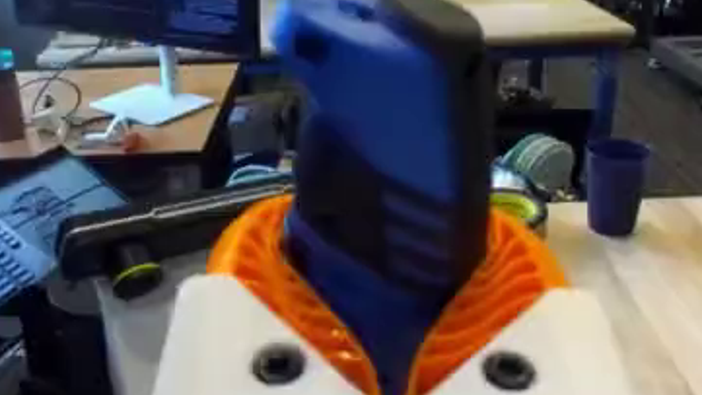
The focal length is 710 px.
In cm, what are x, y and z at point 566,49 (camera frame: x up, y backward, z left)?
(38.1, -180.1, -55.5)

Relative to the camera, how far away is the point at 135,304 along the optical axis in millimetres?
254

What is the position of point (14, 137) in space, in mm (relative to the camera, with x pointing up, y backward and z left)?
(114, -1347, 630)

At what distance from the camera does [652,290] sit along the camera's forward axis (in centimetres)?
71.8

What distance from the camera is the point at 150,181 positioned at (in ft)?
4.20

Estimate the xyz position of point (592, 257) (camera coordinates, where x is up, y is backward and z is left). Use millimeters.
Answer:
(-66, -776, -264)

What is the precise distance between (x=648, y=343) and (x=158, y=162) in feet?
2.93

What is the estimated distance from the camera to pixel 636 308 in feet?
2.29

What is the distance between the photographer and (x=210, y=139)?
1.34m

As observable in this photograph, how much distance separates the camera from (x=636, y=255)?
776 mm

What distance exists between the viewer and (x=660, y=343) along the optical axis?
2.129ft

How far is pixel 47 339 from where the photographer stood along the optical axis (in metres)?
0.29

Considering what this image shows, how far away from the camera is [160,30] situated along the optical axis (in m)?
1.27

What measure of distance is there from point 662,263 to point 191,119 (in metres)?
0.93

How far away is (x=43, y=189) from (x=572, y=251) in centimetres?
67.7

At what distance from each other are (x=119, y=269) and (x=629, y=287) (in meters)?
0.60

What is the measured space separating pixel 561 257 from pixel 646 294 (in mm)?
98
